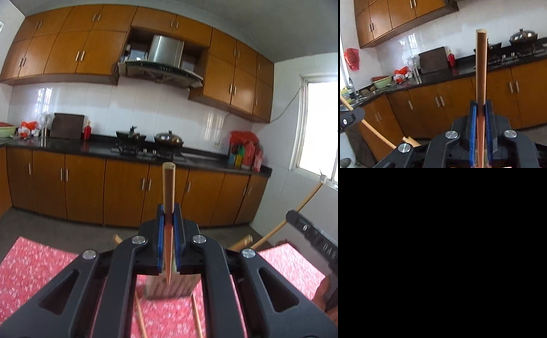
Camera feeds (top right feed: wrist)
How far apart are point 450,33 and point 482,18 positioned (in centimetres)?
45.5

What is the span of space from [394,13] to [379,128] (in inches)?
53.93

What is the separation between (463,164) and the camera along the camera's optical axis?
7.0cm

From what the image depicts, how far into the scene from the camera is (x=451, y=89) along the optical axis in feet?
4.88

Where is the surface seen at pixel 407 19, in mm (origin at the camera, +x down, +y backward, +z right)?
(-734, -1679, -455)

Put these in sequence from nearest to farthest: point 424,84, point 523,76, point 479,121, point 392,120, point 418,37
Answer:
1. point 479,121
2. point 523,76
3. point 424,84
4. point 392,120
5. point 418,37

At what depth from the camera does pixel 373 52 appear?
8.019 feet

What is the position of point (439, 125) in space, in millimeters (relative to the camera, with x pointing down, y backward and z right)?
(473, -1701, -65)

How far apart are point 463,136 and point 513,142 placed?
2.8 centimetres

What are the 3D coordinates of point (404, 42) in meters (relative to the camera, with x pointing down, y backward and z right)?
(-0.602, -2.225, -0.615)

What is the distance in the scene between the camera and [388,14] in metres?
1.77

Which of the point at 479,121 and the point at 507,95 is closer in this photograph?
the point at 479,121

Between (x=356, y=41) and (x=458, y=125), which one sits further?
(x=356, y=41)

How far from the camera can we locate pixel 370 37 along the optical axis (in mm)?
2007

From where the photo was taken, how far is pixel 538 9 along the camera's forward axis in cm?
138.4

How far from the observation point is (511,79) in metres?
1.24

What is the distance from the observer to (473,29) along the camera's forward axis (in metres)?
1.77

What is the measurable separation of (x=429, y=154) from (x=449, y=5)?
5.583ft

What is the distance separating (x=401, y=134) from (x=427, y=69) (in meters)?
0.96

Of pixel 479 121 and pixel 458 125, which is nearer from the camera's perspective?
pixel 458 125

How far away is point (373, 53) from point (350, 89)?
79.1 centimetres

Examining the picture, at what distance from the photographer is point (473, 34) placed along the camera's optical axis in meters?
1.78

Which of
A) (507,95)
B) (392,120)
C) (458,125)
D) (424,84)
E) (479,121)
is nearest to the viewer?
(458,125)
